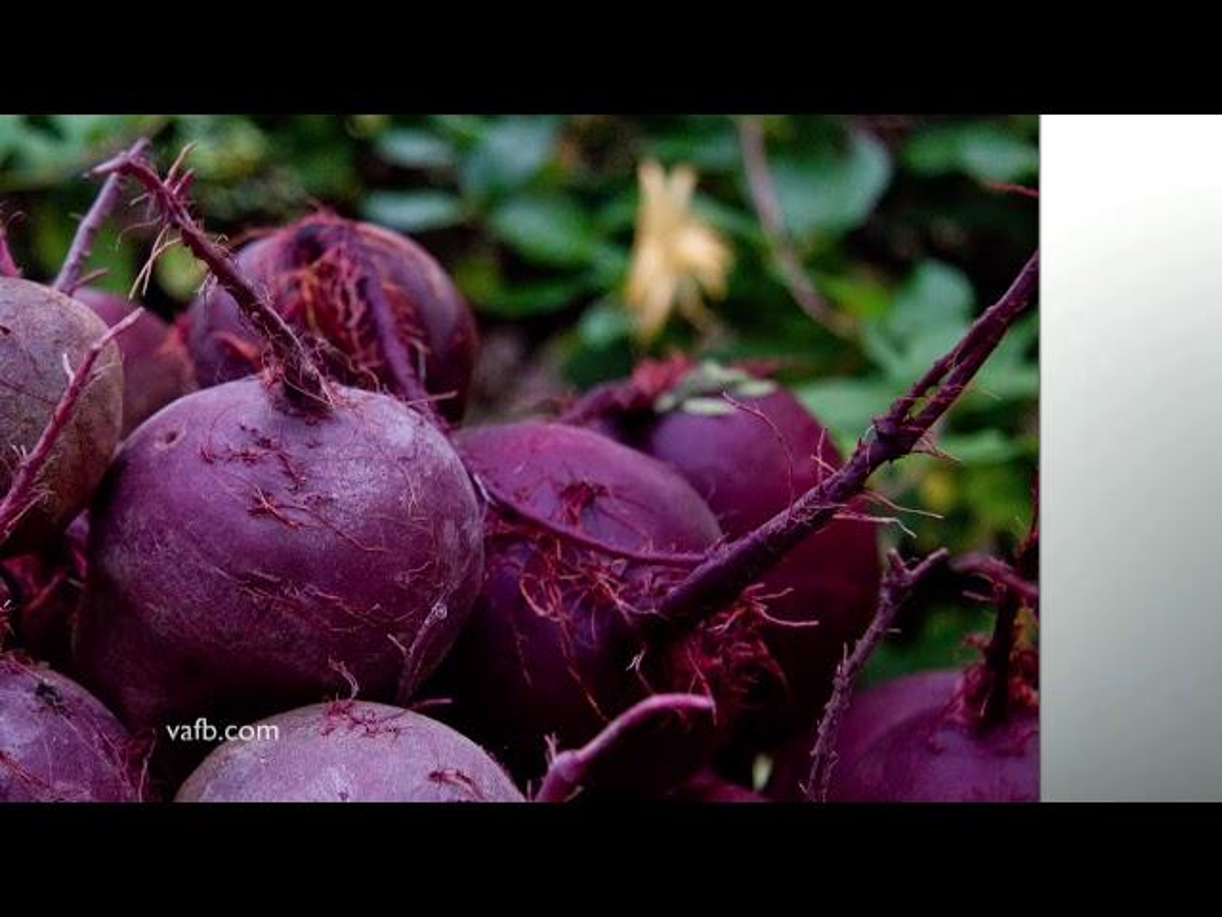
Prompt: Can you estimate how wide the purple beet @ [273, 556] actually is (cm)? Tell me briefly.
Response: I'd estimate 7.5 centimetres.

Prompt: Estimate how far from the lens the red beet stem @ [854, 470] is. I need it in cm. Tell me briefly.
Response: The camera is 39.4 centimetres from the red beet stem @ [854, 470].

